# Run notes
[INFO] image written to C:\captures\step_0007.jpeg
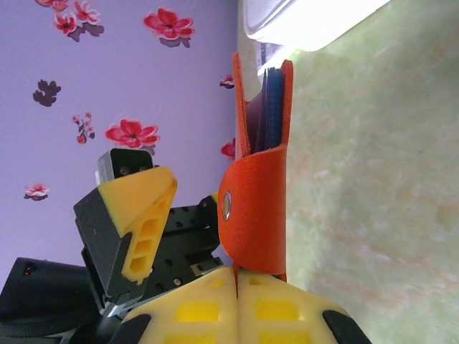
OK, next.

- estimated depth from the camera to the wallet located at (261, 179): 81 millimeters
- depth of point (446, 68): 220 millimeters
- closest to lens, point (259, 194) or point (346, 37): point (259, 194)
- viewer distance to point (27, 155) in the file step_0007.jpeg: 584 millimeters
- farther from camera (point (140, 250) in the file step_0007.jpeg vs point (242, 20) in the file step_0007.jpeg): point (242, 20) in the file step_0007.jpeg
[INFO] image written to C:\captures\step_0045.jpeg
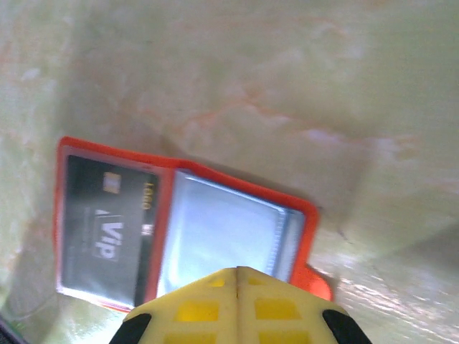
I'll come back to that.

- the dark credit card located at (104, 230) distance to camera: 159 millimeters
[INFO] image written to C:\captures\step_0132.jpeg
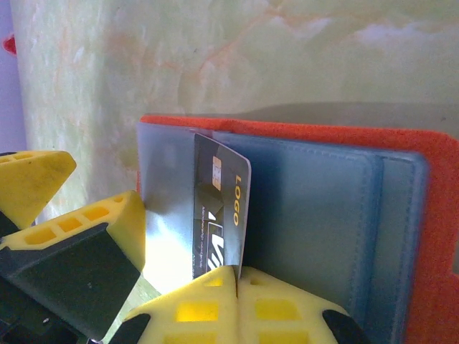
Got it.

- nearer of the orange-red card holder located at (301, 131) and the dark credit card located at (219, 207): the orange-red card holder
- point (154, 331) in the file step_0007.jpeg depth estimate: 58 millimeters
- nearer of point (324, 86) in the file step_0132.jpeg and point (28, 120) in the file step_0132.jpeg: point (324, 86) in the file step_0132.jpeg
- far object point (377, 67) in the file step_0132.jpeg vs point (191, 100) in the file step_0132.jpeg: point (191, 100) in the file step_0132.jpeg
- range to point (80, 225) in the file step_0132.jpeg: 123 millimeters
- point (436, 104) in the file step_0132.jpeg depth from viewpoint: 62 millimeters
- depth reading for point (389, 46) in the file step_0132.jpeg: 67 millimeters
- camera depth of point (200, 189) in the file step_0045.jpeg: 139 millimeters
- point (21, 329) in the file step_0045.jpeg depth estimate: 296 millimeters
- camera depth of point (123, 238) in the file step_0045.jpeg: 158 millimeters
